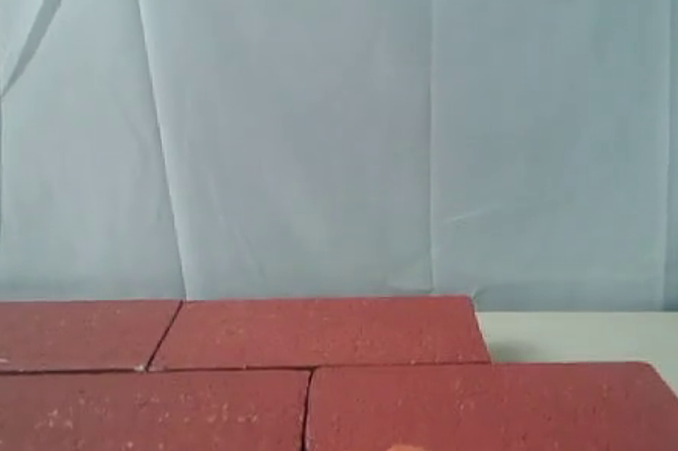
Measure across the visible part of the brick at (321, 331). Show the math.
Actual size ≈ 23.2 cm
Opposite edges: (166, 335), (477, 329)
Size in pixels = √((477 − 166)² + (335 − 329)²) = 311 px
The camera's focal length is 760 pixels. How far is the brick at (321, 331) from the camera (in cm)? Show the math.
Depth = focal length × actual size / size in pixels = 760 × 23.2 / 311 = 56.7 cm
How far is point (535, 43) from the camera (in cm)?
62.9
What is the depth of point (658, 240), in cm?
69.6
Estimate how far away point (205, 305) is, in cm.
61.4
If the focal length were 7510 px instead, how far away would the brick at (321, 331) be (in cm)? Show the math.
Depth = focal length × actual size / size in pixels = 7510 × 23.2 / 311 = 560.2 cm
